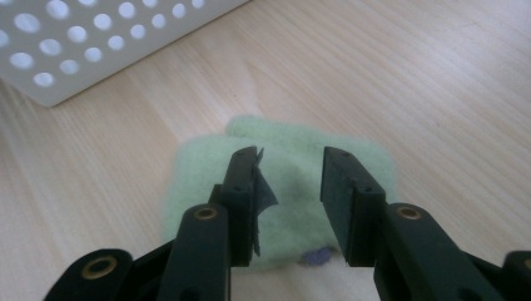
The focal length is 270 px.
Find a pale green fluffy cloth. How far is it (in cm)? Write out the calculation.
Location: (296, 228)
Edge pixels: (265, 267), (295, 126)
Apparent span = √((295 - 265)² + (267 - 126)²) = 144 px
Real span ≈ 8.1 cm
Depth = focal length × real span / apparent span = 270 × 8.1 / 144 = 15.2 cm
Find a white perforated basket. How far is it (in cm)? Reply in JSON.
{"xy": [70, 40], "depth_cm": 14.8}
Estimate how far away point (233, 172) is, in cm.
8.3
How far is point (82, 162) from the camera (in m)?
0.159
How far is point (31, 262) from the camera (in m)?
0.137
